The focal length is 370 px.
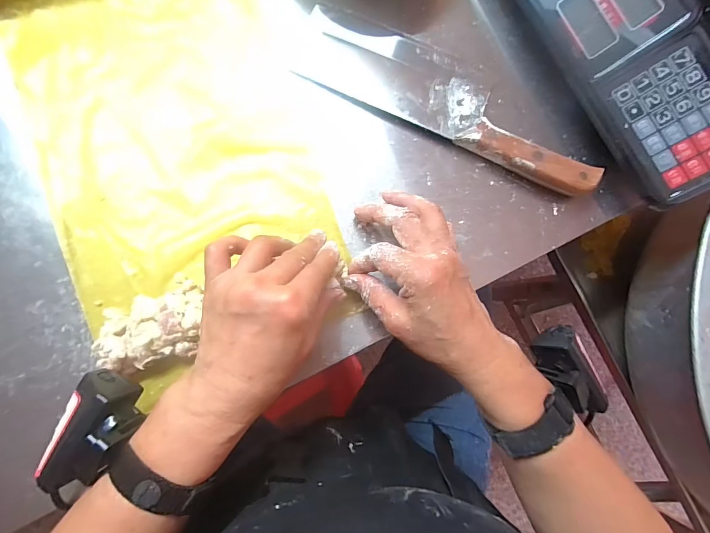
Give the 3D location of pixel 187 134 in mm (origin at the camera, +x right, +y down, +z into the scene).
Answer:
(-142, -112, 317)

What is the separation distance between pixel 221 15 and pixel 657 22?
0.375m

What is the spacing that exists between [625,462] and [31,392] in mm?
1440

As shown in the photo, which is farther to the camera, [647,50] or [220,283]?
[647,50]

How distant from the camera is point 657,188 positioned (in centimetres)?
33.7

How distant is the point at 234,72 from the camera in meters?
0.326

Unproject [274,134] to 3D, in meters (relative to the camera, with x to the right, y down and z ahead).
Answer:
(-0.073, -0.119, 0.338)

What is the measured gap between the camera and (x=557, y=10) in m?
0.341

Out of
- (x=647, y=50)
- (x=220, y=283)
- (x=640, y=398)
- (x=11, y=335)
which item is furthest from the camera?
(x=640, y=398)

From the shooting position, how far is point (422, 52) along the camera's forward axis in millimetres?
354

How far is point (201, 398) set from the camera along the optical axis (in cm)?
23.1

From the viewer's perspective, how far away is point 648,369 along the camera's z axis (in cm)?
45.1

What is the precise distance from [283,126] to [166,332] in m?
0.201

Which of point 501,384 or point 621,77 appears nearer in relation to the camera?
point 501,384

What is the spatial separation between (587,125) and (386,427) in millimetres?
355

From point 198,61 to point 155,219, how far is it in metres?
0.143

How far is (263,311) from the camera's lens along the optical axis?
228 mm

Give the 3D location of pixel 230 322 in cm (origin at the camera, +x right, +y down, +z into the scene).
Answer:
(-7.8, 3.5, 23.4)

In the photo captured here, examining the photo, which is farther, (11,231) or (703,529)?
(703,529)

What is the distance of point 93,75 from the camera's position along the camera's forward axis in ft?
1.037

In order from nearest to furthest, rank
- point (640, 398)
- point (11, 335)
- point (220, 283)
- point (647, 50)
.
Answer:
point (220, 283), point (11, 335), point (647, 50), point (640, 398)

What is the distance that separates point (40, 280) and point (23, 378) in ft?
0.248

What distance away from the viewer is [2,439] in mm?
279
